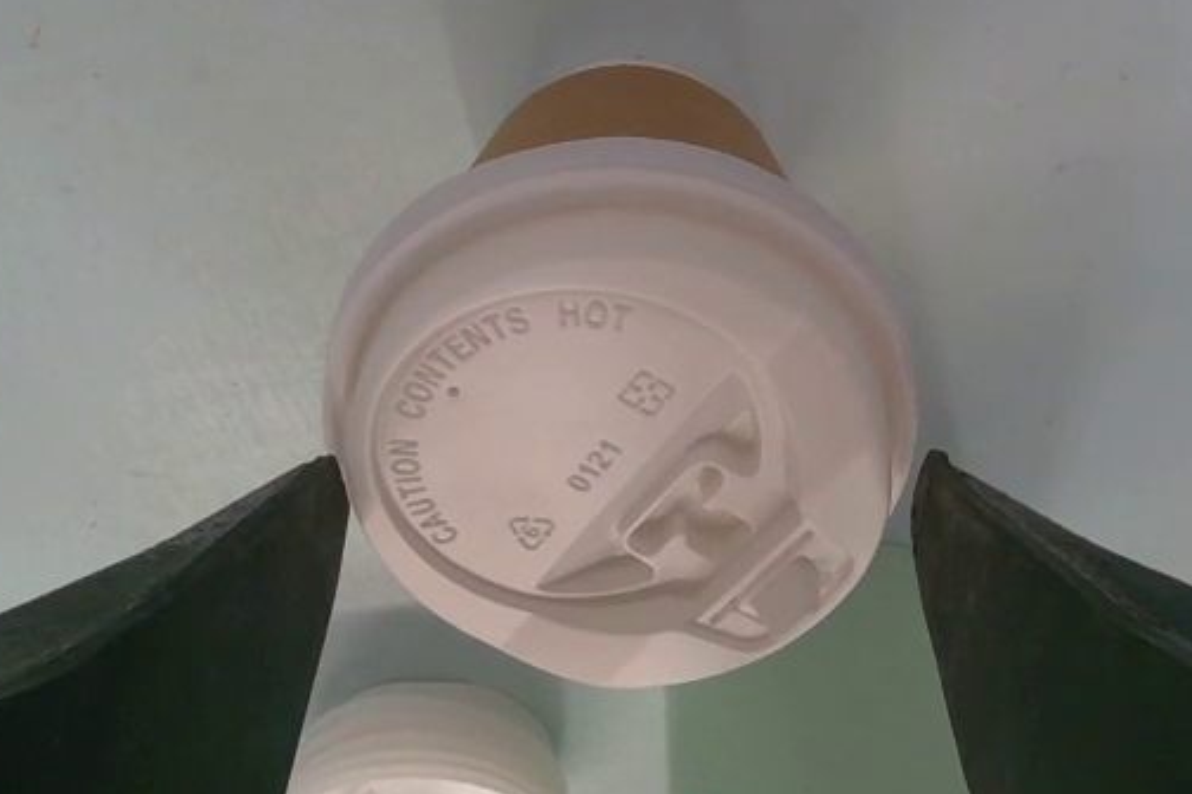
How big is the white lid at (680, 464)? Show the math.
True size ~ 8.5 cm
Edges: (429, 193), (823, 618)
Size in the image = sqrt((823 - 429)**2 + (618 - 193)**2) = 580 px
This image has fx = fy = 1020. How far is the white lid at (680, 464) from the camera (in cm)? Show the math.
Depth = focal length * true size / size in the image = 1020 * 8.5 / 580 = 14.9 cm
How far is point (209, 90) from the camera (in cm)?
21.8
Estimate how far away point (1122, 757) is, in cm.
8.5
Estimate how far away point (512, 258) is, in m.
0.13
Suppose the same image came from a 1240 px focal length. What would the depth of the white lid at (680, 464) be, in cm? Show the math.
Depth = focal length * true size / size in the image = 1240 * 8.5 / 580 = 18.2 cm
